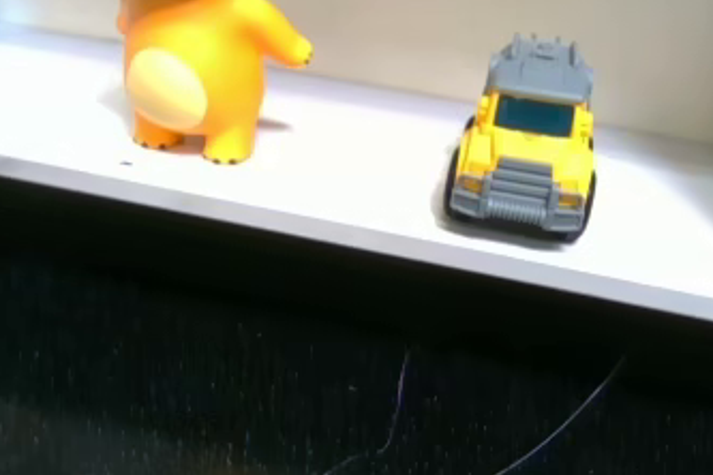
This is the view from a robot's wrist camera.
Prompt: what's the real distance the orange plastic duck at (189, 39) to the black table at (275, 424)
Tell me briefly.
Response: About 7.0 in, straight-line.

Prompt: Pick the farther one: the white compartment shelf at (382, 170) or the orange plastic duck. Tell me briefly.
Response: The white compartment shelf, by depth.

Prompt: Check whether the width of the yellow-and-grey toy truck is under 1 in. Return a boolean.
Response: false

Prompt: depth from camera for the yellow-and-grey toy truck
Tell me briefly.
Response: I'd say 11.3 in.

